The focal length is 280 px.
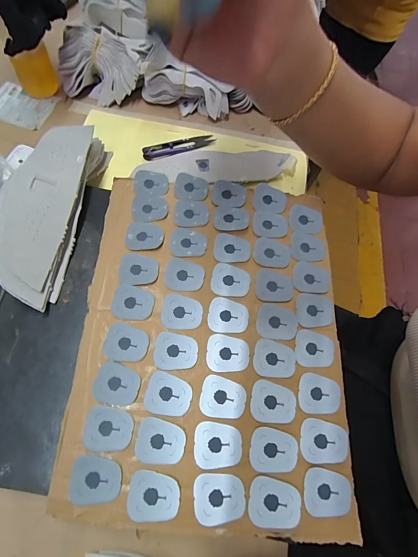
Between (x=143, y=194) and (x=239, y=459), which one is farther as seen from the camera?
(x=143, y=194)

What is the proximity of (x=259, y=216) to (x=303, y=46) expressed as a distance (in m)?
0.147

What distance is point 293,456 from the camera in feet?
0.719

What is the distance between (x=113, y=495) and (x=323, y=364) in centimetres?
20.9

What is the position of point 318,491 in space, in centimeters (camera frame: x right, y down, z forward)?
(8.7, 17.0, 21.4)

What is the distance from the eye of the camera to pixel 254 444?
22.0 cm

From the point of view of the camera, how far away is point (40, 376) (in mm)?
223

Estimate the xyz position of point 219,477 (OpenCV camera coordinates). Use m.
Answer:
(0.008, 0.158, 0.206)

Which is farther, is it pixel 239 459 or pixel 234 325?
pixel 234 325

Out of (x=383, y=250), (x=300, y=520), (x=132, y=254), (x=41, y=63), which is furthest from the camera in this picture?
(x=383, y=250)

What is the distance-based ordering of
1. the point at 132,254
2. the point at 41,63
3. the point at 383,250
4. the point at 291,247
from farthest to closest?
the point at 383,250
the point at 41,63
the point at 291,247
the point at 132,254

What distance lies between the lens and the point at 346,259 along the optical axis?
1335 millimetres

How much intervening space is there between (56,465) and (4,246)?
0.191 metres

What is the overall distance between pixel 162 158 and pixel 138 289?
205 mm

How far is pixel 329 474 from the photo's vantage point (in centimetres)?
22.1

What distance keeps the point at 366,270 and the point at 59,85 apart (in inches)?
50.83

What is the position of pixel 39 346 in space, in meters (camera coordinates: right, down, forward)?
(-0.156, 0.063, 0.235)

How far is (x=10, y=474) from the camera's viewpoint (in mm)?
191

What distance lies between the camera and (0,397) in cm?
21.1

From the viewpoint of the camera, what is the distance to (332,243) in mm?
1368

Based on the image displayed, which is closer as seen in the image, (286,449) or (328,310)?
(286,449)

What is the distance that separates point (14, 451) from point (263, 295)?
0.256m

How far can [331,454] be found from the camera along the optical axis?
226mm
